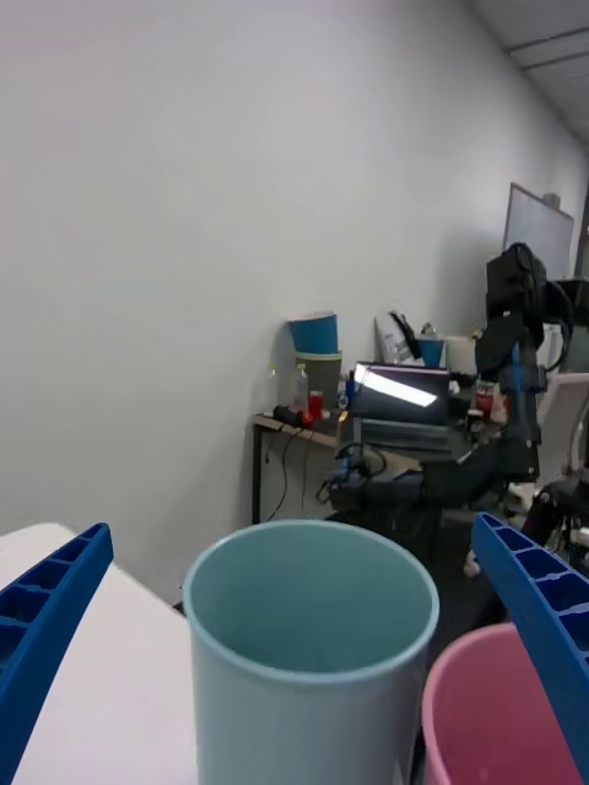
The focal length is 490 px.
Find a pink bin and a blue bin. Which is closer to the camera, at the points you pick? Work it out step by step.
Pink bin: pixel (492, 713), depth: about 27.9 cm
Blue bin: pixel (306, 651), depth: about 40.8 cm
Comparison: 27.9 < 40.8
Answer: pink bin
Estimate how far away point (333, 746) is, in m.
0.256
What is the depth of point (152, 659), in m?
0.532
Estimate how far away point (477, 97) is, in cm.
293.3
